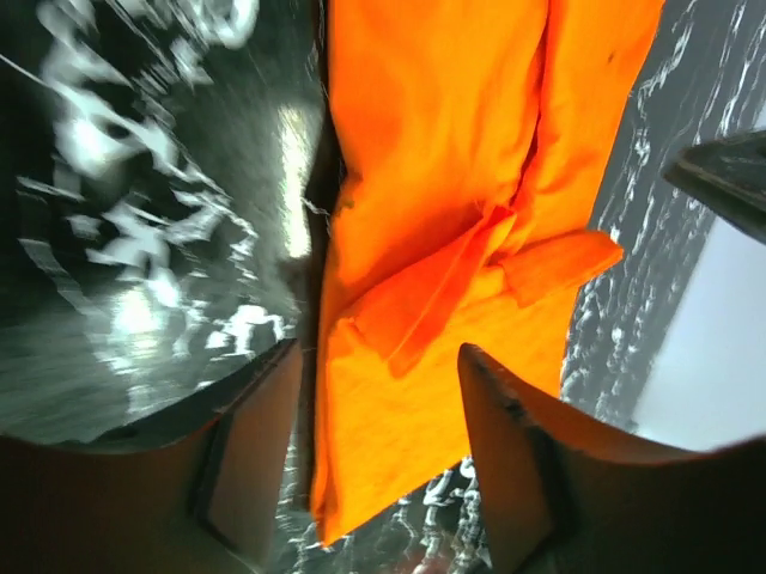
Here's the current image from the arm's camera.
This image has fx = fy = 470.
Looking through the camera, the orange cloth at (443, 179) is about 0.20 m away.
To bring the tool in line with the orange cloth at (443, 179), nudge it right.
